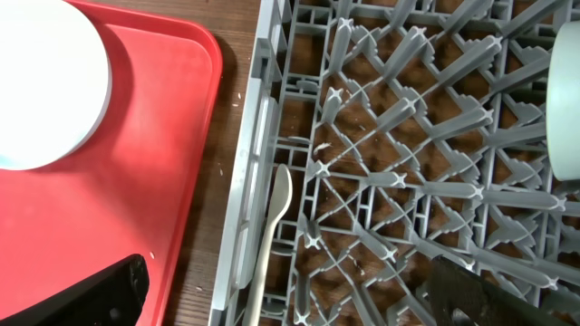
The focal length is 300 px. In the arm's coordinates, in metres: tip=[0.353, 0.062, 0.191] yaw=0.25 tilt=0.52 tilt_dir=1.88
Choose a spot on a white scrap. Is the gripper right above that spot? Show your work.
White scrap: at (324, 145)
Where the gripper would land: (294, 215)
Offset right in the picture ~ 0.029 m
Offset up in the picture ~ 0.070 m
Picture right, in the arm's axes = (cos(yaw), sin(yaw)) = (cos(0.25), sin(0.25)) = (0.969, 0.247)
Picture up, in the arm's axes = (-sin(yaw), cos(yaw)) = (-0.247, 0.969)
Move = offset right * picture right + offset up * picture up = 0.029 * (0.969, 0.247) + 0.070 * (-0.247, 0.969) = (0.011, 0.075) m
Target = tip + move = (0.353, 0.062) + (0.011, 0.075) = (0.364, 0.137) m
Distance to move = sqrt(0.011**2 + 0.075**2) = 0.076 m
Lined up (within 0.02 m)? 0.076 >= 0.02, so no
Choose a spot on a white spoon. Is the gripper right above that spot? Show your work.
White spoon: at (281, 198)
Where the gripper would land: (294, 215)
Offset right in the picture ~ -0.012 m
Offset up in the picture ~ 0.017 m
Picture right, in the arm's axes = (cos(yaw), sin(yaw)) = (cos(0.25), sin(0.25)) = (0.969, 0.247)
Picture up, in the arm's axes = (-sin(yaw), cos(yaw)) = (-0.247, 0.969)
Move = offset right * picture right + offset up * picture up = -0.012 * (0.969, 0.247) + 0.017 * (-0.247, 0.969) = (-0.016, 0.014) m
Target = tip + move = (0.353, 0.062) + (-0.016, 0.014) = (0.337, 0.076) m
Distance to move = sqrt((-0.016)**2 + 0.014**2) = 0.021 m
Lined up (within 0.02 m)? 0.021 >= 0.02, so no
